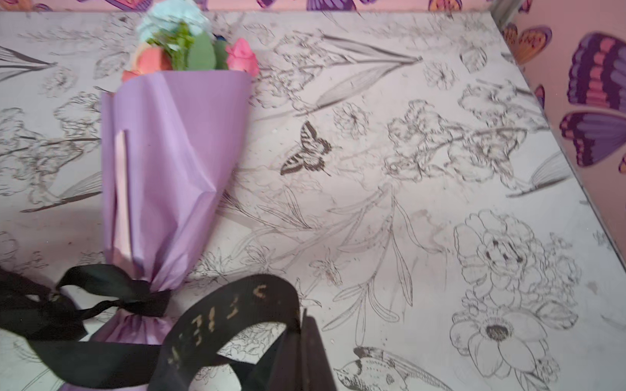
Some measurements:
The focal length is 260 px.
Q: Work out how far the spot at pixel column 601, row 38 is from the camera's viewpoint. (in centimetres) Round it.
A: 38 centimetres
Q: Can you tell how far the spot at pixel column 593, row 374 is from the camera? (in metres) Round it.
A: 0.28 metres
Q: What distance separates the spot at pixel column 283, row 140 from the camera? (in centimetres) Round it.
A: 36 centimetres
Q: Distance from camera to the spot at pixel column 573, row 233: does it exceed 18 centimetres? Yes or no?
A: Yes
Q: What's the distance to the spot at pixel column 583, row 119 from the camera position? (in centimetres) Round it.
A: 41 centimetres
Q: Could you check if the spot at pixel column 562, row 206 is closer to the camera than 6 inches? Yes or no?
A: No
